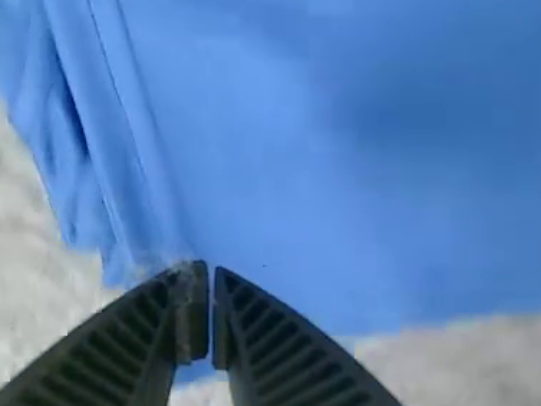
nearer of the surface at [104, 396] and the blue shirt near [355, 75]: surface at [104, 396]
